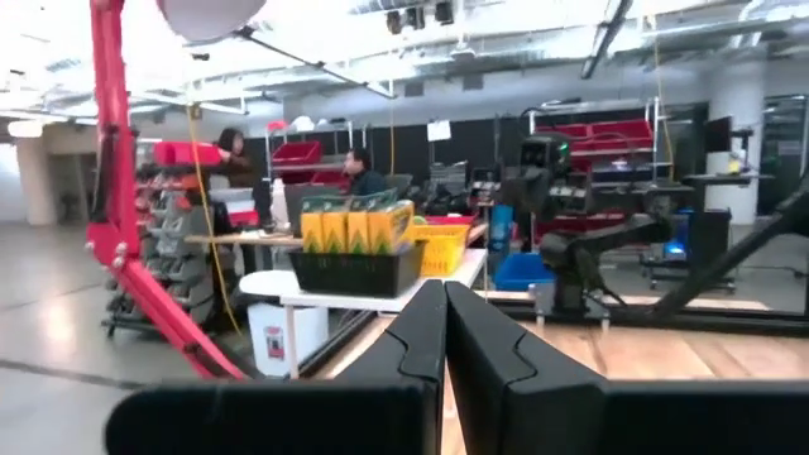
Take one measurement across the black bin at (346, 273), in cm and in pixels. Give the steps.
Physical size ≈ 15.1 cm
Opposite edges: (297, 276), (420, 269)
Size in the image = √((420 - 297)² + (276 - 269)²) = 123 px
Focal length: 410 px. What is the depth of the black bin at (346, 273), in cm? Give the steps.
Distance from the camera = focal length × physical size / size in the image = 410 × 15.1 / 123 = 50.3 cm
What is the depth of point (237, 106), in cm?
517.4
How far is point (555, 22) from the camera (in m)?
4.08
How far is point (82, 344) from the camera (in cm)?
284.0
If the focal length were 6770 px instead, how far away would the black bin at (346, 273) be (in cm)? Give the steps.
Distance from the camera = focal length × physical size / size in the image = 6770 × 15.1 / 123 = 831.1 cm
